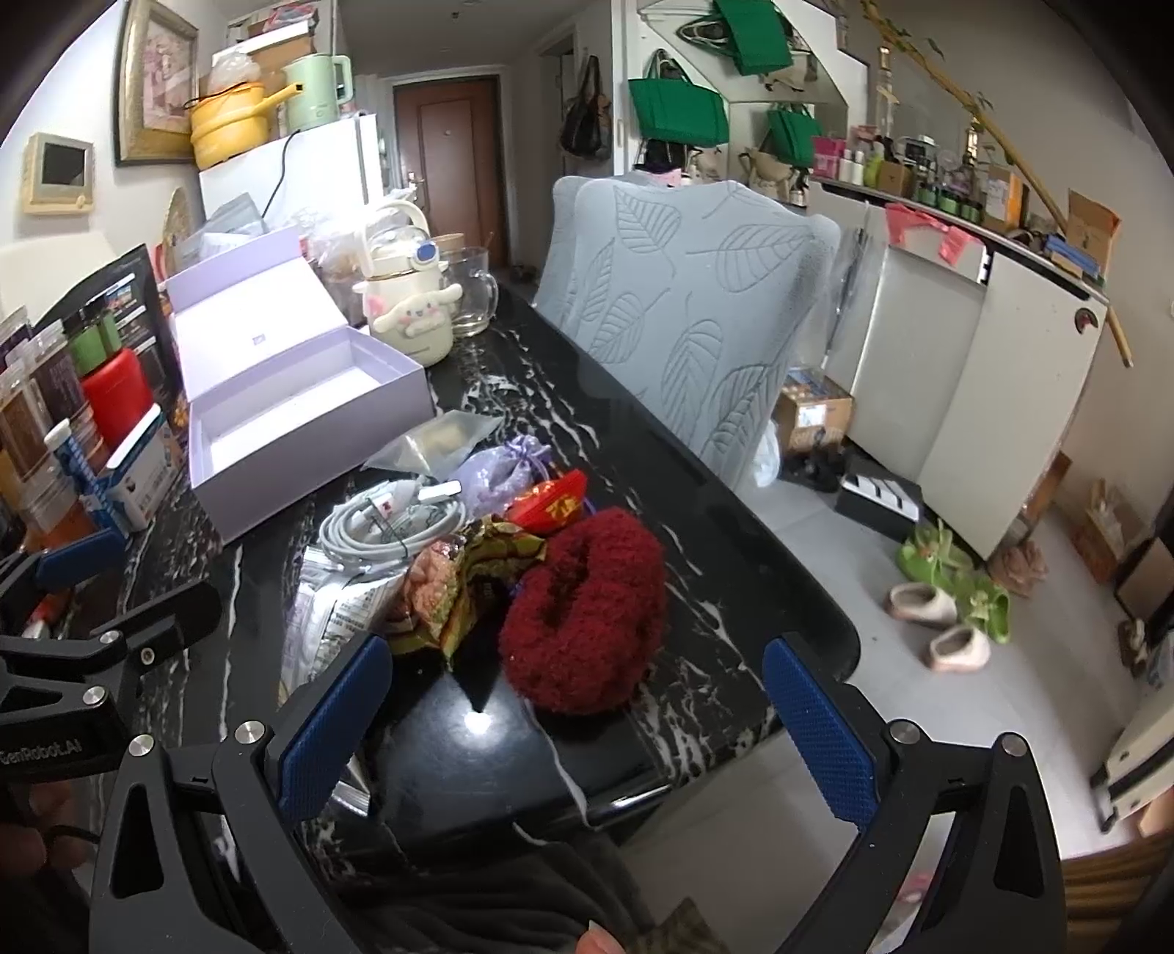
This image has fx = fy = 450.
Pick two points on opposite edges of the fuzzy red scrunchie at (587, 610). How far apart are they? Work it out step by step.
True size: about 7.1 cm
Edges: (522, 577), (658, 650)
Size in pixels = sqrt((658 - 522)^2 + (650 - 577)^2) = 154 px
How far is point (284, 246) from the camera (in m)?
0.491
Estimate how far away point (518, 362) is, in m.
0.482
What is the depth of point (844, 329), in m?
1.331
